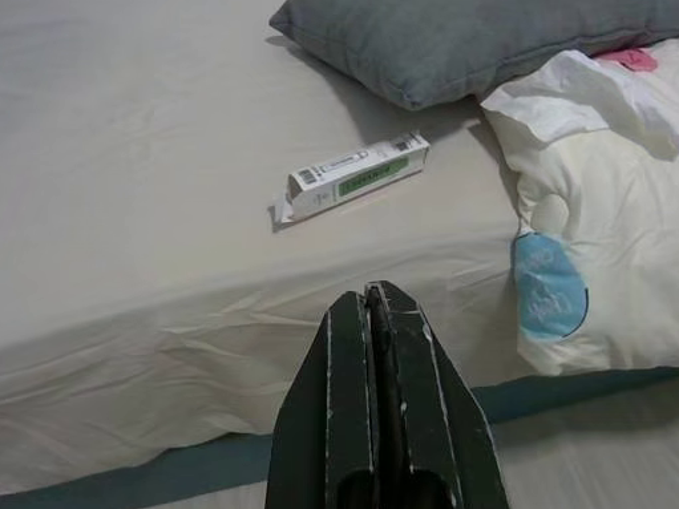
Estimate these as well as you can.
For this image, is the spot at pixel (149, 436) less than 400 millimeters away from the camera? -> no
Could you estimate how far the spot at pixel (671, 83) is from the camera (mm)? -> 529 millimeters
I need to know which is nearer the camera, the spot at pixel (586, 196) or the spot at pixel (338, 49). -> the spot at pixel (586, 196)
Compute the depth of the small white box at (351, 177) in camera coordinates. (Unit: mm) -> 483 millimeters
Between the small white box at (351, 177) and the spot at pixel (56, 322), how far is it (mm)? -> 283 millimeters
